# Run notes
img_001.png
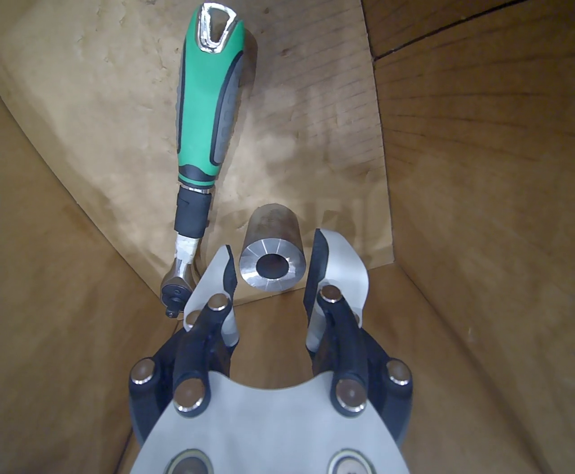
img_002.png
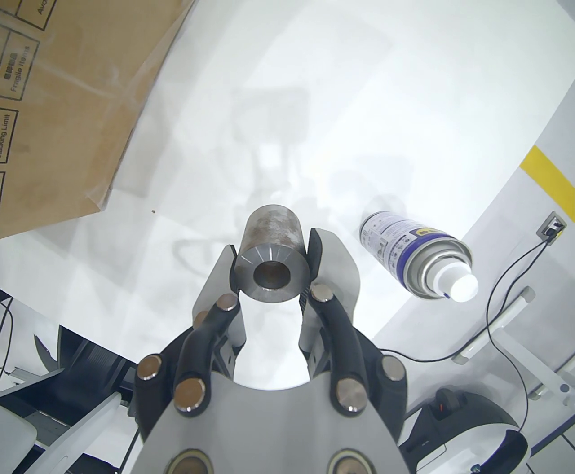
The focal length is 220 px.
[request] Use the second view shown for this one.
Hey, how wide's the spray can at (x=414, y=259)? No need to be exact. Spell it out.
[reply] two inches
